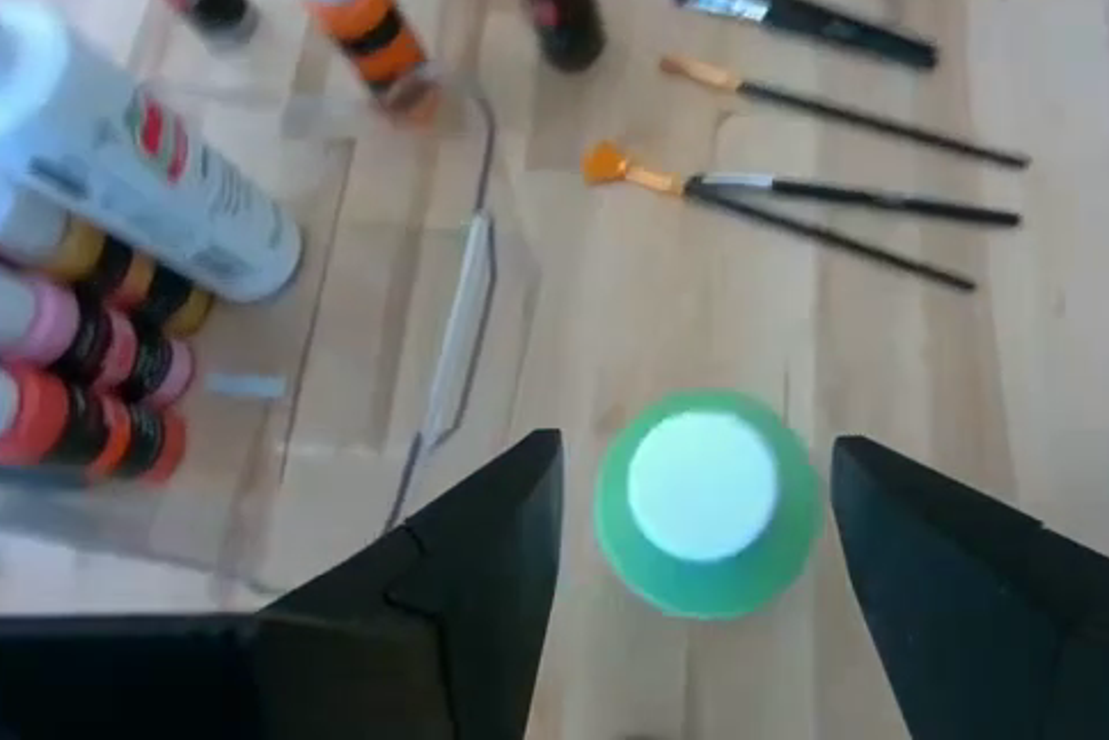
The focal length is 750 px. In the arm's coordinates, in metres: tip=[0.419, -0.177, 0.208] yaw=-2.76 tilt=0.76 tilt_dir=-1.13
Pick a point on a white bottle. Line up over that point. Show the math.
White bottle: at (26, 101)
Going straight down, the gripper lands at: (696, 499)
Error right in the image ≈ -0.191 m
Error up in the image ≈ 0.122 m
Image right, in the arm's axes = (cos(yaw), sin(yaw)) = (cos(-2.76), sin(-2.76)) = (-0.928, -0.372)
Image up, in the arm's axes = (-sin(yaw), cos(yaw)) = (0.372, -0.928)
Move = error right × image right + error up × image up = -0.191 × (-0.928, -0.372) + 0.122 × (0.372, -0.928) = (0.223, -0.042) m
New position = tip + move = (0.419, -0.177) + (0.223, -0.042) = (0.642, -0.219) m
Distance to move = √(0.223² + (-0.042)²) = 0.227 m
Lined up before the move (within 0.02 m)? 0.227 ≥ 0.02, so no
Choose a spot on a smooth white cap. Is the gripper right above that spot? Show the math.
Smooth white cap: at (704, 468)
Going straight down, the gripper lands at: (696, 499)
Error right in the image ≈ 0.001 m
Error up in the image ≈ 0.006 m
Image right, in the arm's axes = (cos(yaw), sin(yaw)) = (cos(-2.76), sin(-2.76)) = (-0.928, -0.372)
Image up, in the arm's axes = (-sin(yaw), cos(yaw)) = (0.372, -0.928)
Move = error right × image right + error up × image up = 0.001 × (-0.928, -0.372) + 0.006 × (0.372, -0.928) = (0.001, -0.006) m
New position = tip + move = (0.419, -0.177) + (0.001, -0.006) = (0.420, -0.183) m
Distance to move = √(0.001² + (-0.006)²) = 0.006 m
Lined up (within 0.02 m)? 0.006 < 0.02, so yes
